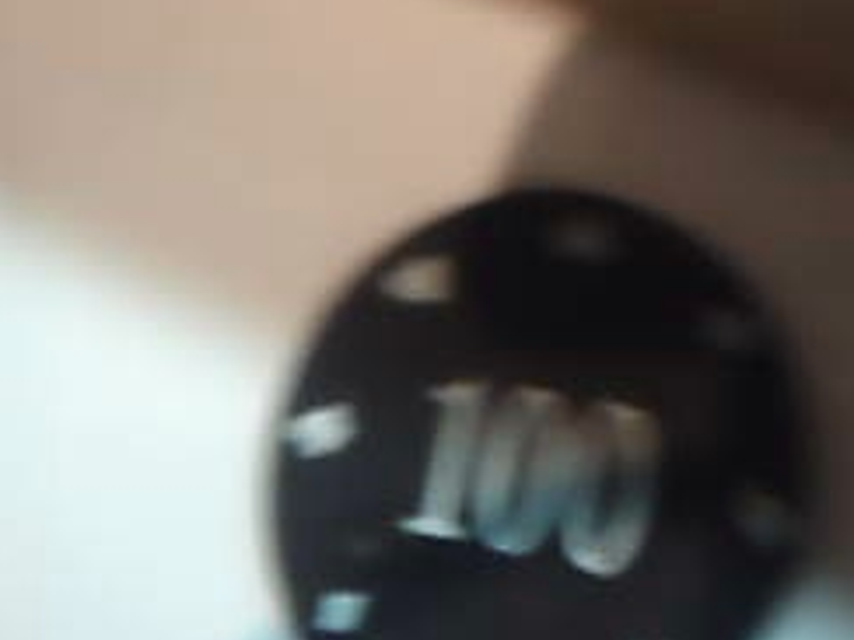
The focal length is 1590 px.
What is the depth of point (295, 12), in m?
0.111
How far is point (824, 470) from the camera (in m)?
0.096
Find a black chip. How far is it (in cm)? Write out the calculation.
Pixel: (540, 431)
Endpoints: (278, 479), (803, 479)
Size in pixels = 803 - 278 = 525 px
True size: about 3.4 cm
Depth = focal length * true size / size in pixels = 1590 * 3.4 / 525 = 10.3 cm
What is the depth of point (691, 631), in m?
0.095
